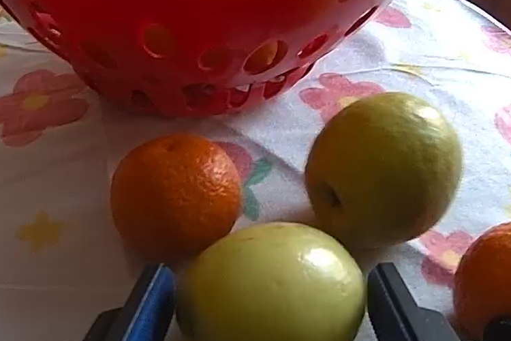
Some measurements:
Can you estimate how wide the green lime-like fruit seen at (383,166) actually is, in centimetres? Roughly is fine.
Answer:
6 cm
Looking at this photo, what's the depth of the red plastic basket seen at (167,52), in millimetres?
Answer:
135 mm
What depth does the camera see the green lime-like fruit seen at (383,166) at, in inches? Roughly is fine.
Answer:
5 in
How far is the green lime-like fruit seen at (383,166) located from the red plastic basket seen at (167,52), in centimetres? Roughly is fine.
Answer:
8 cm
